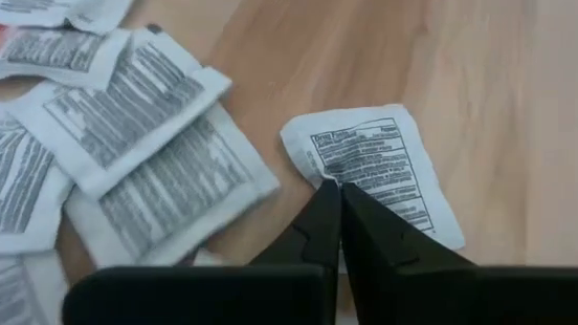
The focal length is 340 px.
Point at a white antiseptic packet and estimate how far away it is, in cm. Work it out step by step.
Position in the image: (21, 187)
Opposite edges: (22, 127), (22, 252)
Size in the image = 252 - 127 = 125 px
True size ~ 3.8 cm
Depth = focal length * true size / size in the image = 340 * 3.8 / 125 = 10.3 cm
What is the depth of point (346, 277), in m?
0.102
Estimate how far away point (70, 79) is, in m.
0.112
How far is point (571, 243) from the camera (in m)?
0.117
